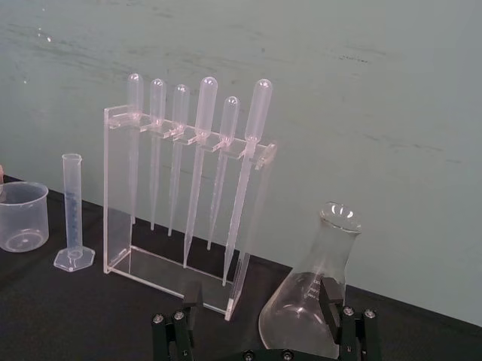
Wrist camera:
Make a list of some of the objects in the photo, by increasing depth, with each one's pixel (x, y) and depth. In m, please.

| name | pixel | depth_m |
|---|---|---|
| plastic dropper pipette | [260, 100] | 0.239 |
| plastic dropper pipette | [208, 86] | 0.244 |
| plastic dropper pipette | [231, 105] | 0.247 |
| plastic dropper pipette | [181, 92] | 0.254 |
| glass conical flask | [293, 318] | 0.258 |
| plastic dropper pipette | [157, 101] | 0.265 |
| plastic dropper pipette | [135, 96] | 0.269 |
| clear acrylic pipette rack | [123, 131] | 0.286 |
| clear plastic beaker | [24, 227] | 0.330 |

